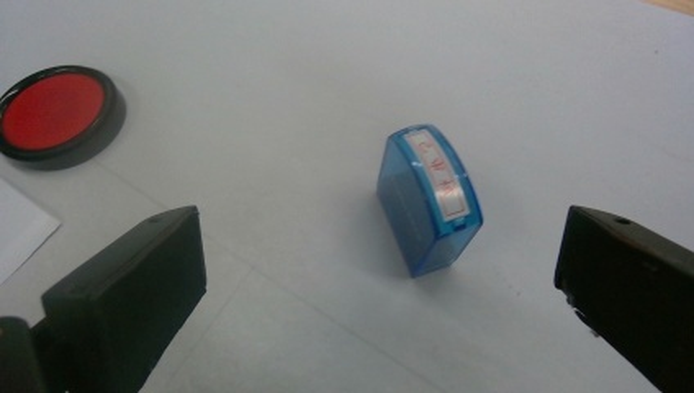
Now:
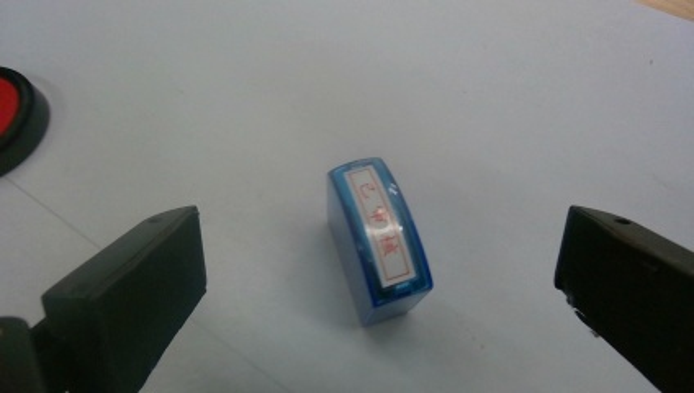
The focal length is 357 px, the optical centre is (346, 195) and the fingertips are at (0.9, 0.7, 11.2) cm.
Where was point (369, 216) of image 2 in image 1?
[429, 166]
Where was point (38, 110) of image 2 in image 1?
[118, 103]
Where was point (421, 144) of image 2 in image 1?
[453, 125]
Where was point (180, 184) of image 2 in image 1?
[241, 163]
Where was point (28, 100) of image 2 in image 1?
[111, 95]
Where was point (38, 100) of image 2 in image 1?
[118, 95]
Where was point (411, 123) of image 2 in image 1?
[443, 107]
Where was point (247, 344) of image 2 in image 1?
[312, 294]
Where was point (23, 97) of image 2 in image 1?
[107, 92]
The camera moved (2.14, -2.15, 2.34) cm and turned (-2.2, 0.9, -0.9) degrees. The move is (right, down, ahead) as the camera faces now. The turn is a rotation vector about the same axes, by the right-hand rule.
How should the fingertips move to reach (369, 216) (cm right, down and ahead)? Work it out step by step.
In image 1: (429, 166)
Lens distortion: small
Corrected for the turn = (429, 166) rotated by (2.2, -0.9, 0.9) degrees = (424, 154)
Shift in y = 154 - 216 = -62 px
Pixels from centre = 154 - 195 = -41 px
Depth = (focal length * move down - pixels from centre * move ahead) / shift = (357 * (-2.15) - (-41) * 2.34) / (-62) = (-767.55 - (-95.94)) / (-62) = -671.61 / (-62) = 10.8 cm
Right of the camera = (x - centre x) * depth / focal length = (369 - 346) * 10.8 / 357 = 0.7 cm
Down from the camera = (y - centre y) * depth / focal length = (216 - 195) * 10.8 / 357 = 0.6 cm
From the fingertips = (right, down, depth) - fingertips = (0.7, 0.6, 10.8) - (0.9, 0.7, 11.2) = (-0.2, -0.1, -0.4) cm
Would closing now pinch that exact spot? yes
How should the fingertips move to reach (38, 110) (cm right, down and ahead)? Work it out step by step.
In image 1: (118, 103)
Lens distortion: small
Corrected for the turn = (118, 103) rotated by (2.2, -0.9, 0.9) degrees = (109, 83)
Shift in x = 109 - 38 = 71 px
Pixels from centre = 109 - 346 = -237 px
Depth = (focal length * move right - pixels from centre * move ahead) / shift = (357 * 2.14 - (-237) * 2.34) / 71 = (763.98 - (-554.58)) / 71 = 1318.56 / 71 = 18.6 cm
Right of the camera: about -16.2 cm
Down from the camera: about -4.5 cm
From the fingertips = (right, down, depth) - fingertips = (-16.2, -4.5, 18.6) - (0.9, 0.7, 11.2) = (-17.1, -5.2, 7.4) cm
Would closing now pinch that exact spot? no
